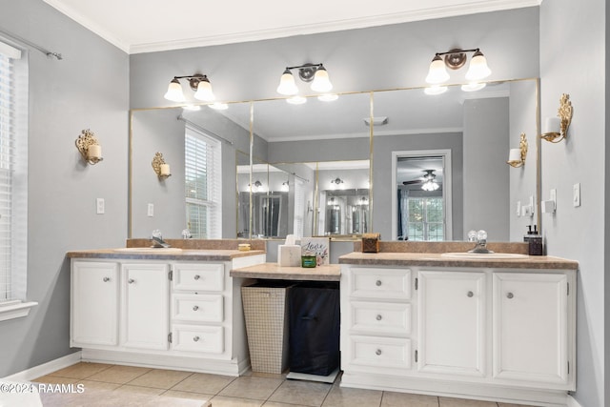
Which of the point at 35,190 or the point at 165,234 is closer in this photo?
the point at 35,190

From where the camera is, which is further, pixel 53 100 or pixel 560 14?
pixel 53 100

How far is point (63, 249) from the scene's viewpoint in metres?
3.08

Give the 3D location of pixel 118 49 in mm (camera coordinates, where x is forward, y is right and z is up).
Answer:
(3639, -1514, 1255)

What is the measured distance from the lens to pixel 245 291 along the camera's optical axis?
9.66 ft

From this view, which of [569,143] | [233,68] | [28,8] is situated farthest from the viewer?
[233,68]

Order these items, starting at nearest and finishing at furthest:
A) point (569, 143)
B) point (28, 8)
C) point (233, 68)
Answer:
point (569, 143)
point (28, 8)
point (233, 68)

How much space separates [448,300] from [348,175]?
1.19 metres

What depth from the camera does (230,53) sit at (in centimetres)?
355

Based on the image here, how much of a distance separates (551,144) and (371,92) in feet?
4.06

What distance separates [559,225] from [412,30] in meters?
1.64

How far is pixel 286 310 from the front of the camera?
115 inches

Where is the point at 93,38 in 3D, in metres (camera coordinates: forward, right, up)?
(3.38, -1.59, 1.25)

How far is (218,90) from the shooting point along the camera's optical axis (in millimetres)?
3590

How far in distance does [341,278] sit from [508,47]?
1.91m

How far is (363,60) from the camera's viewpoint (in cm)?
328

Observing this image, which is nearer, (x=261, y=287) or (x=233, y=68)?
(x=261, y=287)

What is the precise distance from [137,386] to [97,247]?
1174 millimetres

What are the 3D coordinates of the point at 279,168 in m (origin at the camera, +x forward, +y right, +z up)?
(3.45, -0.19, 0.27)

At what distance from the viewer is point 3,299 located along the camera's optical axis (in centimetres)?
271

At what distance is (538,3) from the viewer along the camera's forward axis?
293cm

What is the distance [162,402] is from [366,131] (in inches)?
101

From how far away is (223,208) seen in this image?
11.6 feet
